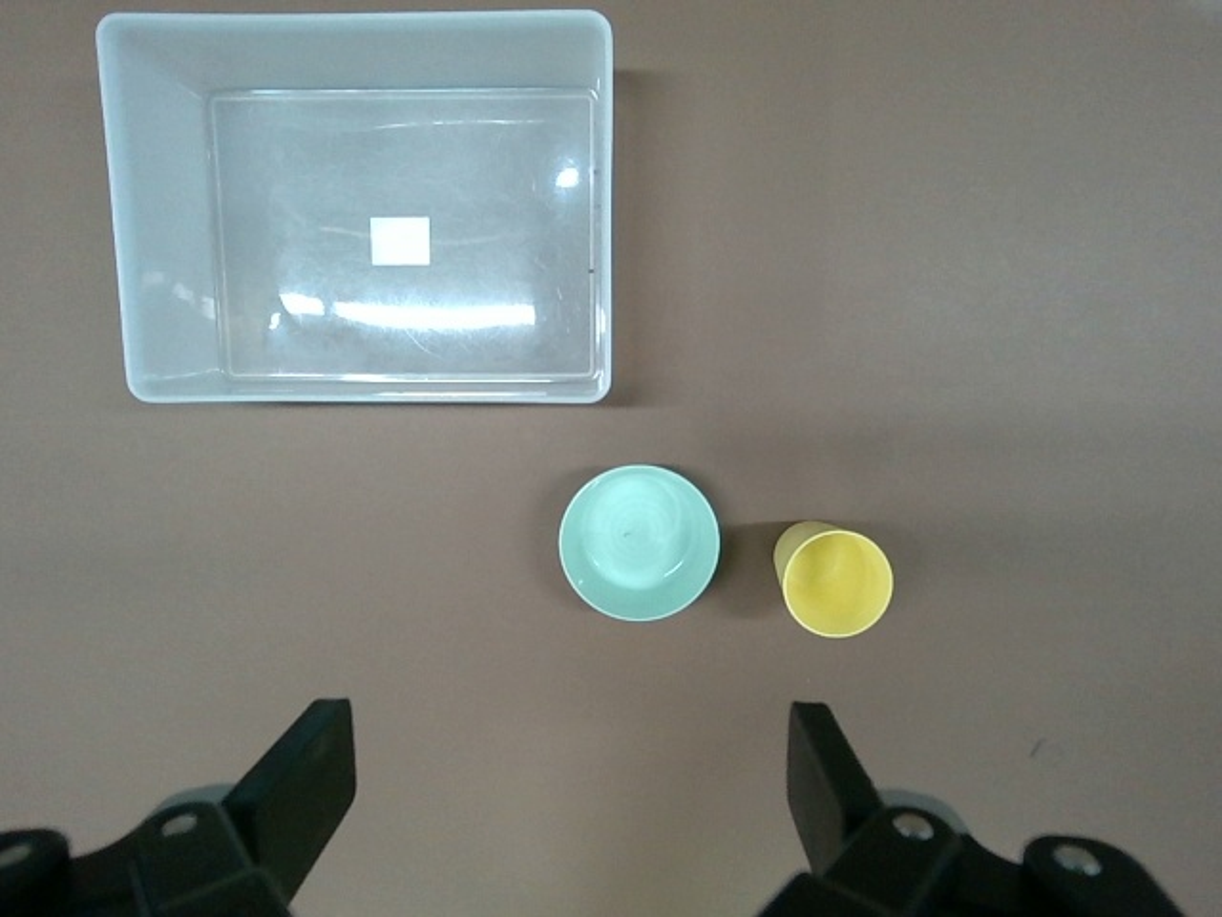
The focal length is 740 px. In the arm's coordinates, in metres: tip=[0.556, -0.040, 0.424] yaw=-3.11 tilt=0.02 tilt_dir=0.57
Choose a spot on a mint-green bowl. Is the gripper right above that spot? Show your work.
Mint-green bowl: at (638, 530)
Where the gripper would land: (613, 492)
Error right in the image ≈ 0.020 m
Error up in the image ≈ -0.031 m
Image right, in the arm's axes = (cos(yaw), sin(yaw)) = (cos(-3.11), sin(-3.11)) = (-1.000, -0.032)
Image up, in the arm's axes = (-sin(yaw), cos(yaw)) = (0.032, -1.000)
Move = error right × image right + error up × image up = 0.020 × (-1.000, -0.032) + (-0.031) × (0.032, -1.000) = (-0.021, 0.030) m
New position = tip + move = (0.556, -0.040) + (-0.021, 0.030) = (0.535, -0.010) m
Distance to move = √((-0.021)² + 0.030²) = 0.037 m
Lined up (within 0.02 m)? 0.037 ≥ 0.02, so no
